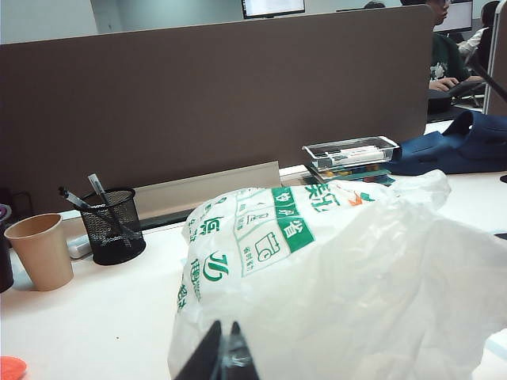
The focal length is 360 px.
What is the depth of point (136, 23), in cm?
448.3
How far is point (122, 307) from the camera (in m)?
0.46
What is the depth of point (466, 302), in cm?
25.4
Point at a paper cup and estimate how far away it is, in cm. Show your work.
Location: (36, 237)
Endpoints: (30, 216), (46, 289)
Size in the image = √((46 − 30)² + (289 − 216)²) = 75 px
Real size ≈ 10.9 cm
Distance = focal length × real size ÷ size in the image = 360 × 10.9 ÷ 75 = 52.3 cm
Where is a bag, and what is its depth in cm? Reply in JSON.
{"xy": [344, 279], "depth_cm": 27.1}
